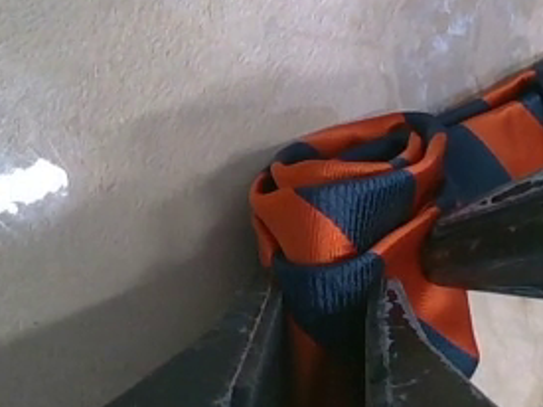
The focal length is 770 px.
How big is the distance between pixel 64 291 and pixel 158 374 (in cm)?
5.0

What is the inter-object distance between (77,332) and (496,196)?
0.084m

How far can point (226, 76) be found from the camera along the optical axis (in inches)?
6.35

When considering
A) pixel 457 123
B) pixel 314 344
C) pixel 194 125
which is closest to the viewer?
pixel 314 344

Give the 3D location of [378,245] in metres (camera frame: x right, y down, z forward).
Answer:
(0.019, 0.007, 0.137)

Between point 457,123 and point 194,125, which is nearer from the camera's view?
point 194,125

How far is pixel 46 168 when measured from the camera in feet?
0.448

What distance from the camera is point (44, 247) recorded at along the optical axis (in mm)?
138

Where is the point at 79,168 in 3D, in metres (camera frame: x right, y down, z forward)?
(-0.033, -0.006, 0.141)

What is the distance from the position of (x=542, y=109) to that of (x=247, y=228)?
111 millimetres

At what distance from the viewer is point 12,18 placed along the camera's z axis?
0.129 metres

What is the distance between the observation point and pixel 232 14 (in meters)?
0.160

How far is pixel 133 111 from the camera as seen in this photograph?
0.482 feet

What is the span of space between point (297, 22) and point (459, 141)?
57 millimetres

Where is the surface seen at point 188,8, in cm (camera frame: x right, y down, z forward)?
(-1.6, -3.8, 15.2)

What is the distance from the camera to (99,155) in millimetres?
143

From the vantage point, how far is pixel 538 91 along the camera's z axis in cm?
23.1

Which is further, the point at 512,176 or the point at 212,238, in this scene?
the point at 512,176

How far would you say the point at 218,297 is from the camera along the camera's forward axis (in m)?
0.167

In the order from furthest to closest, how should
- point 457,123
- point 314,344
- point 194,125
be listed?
point 457,123 → point 194,125 → point 314,344

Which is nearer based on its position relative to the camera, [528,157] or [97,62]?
[97,62]

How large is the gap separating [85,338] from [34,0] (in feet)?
0.197

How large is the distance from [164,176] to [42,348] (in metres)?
0.038
